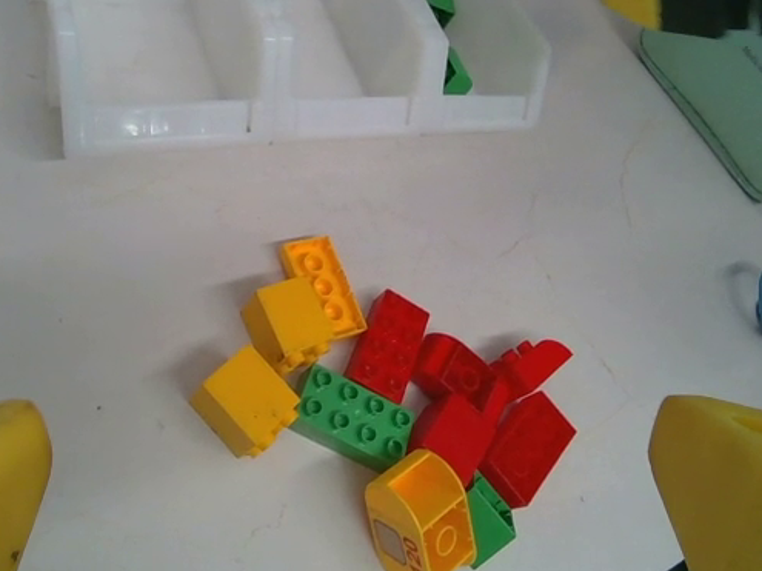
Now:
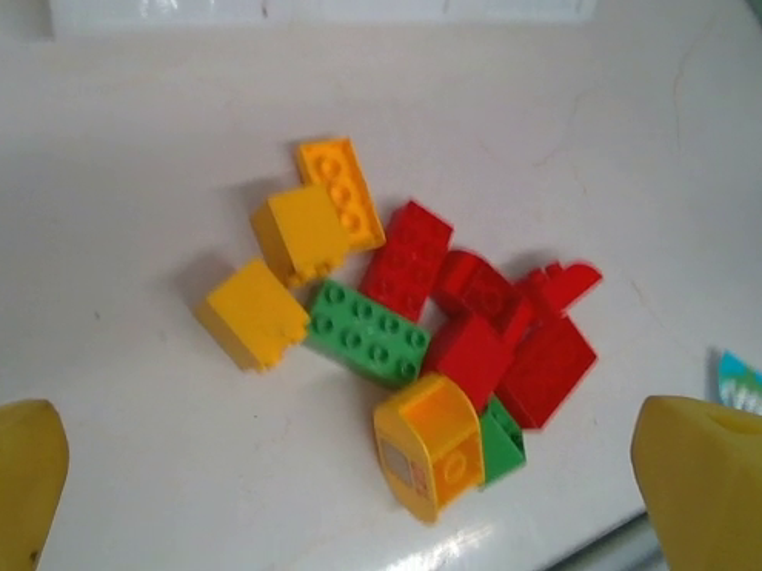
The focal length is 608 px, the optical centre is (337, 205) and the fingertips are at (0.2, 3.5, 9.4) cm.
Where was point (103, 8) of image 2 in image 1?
[109, 131]
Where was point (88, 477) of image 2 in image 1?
[86, 568]
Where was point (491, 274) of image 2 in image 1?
[468, 355]
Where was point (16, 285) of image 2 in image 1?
[22, 381]
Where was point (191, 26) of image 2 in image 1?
[185, 144]
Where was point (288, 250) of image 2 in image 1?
[277, 337]
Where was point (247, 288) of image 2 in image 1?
[239, 372]
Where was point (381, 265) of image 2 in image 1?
[363, 351]
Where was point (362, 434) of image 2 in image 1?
[355, 518]
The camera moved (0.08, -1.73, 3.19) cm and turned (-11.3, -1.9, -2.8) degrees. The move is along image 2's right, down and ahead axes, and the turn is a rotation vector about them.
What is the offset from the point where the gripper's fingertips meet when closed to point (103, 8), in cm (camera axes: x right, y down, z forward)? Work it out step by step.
Match in image 1: (109, 131)
Lens distortion: small
With the camera's turn undone = (109, 131) rotated by (11.3, 1.9, 2.8) degrees = (129, -5)
Parallax in x = 129 − 103 = 26 px
Pixels from centre = 129 − 337 = -208 px
Depth = (focal length × move right − pixels from centre × move ahead) / parallax = (608 × 0.08 − (-208) × 3.19) / 26 = (48.64 − (-663.52)) / 26 = 712.16 / 26 = 27.4 cm
Right of the camera ≈ -10.7 cm
Down from the camera ≈ -9.0 cm
From the fingertips = (right, down, depth) − fingertips = (-10.7, -9.0, 27.4) − (0.2, 3.5, 9.4) = (-10.9, -12.5, 18.0) cm
Between the fingers? no
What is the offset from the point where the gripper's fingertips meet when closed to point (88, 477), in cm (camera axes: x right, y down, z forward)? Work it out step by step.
Match in image 1: (86, 568)
Lens distortion: small
With the camera's turn undone = (86, 568) rotated by (11.3, 1.9, 2.8) degrees = (117, 407)
Parallax in y = 407 − 477 = -70 px
Pixels from centre = 407 − 205 = 202 px
Depth = (focal length × move down − pixels from centre × move ahead) / parallax = (608 × (-1.73) − 202 × 3.19) / (-70) = (-1051.84 − 644.38) / (-70) = -1696.22 / (-70) = 24.2 cm
Right of the camera ≈ -10.0 cm
Down from the camera ≈ 10.9 cm
From the fingertips = (right, down, depth) − fingertips = (-10.0, 10.9, 24.2) − (0.2, 3.5, 9.4) = (-10.2, 7.4, 14.8) cm
Between the fingers? no
